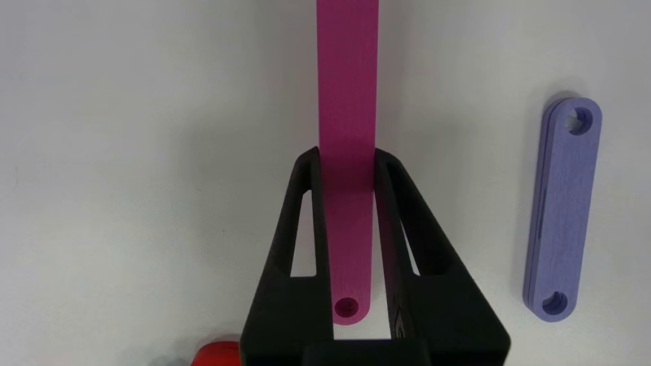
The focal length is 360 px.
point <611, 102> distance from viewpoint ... 0.140 m
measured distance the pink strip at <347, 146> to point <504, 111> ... 0.068 m
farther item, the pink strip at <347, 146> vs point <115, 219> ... Point <115, 219>
